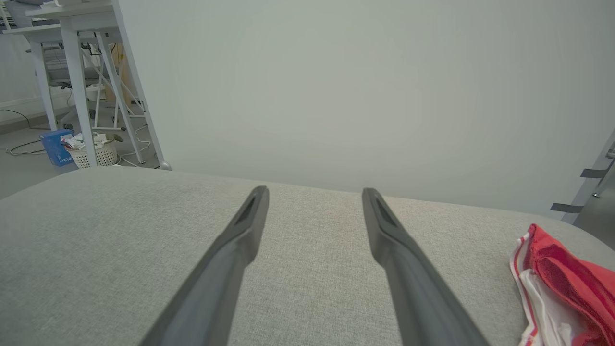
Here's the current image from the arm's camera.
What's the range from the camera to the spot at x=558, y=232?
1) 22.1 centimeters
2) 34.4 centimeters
2
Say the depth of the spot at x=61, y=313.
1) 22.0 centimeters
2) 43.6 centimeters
1
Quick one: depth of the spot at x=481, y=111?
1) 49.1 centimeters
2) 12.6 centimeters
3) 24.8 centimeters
1
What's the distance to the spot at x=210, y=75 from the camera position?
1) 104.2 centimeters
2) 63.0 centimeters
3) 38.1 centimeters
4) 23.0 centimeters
2
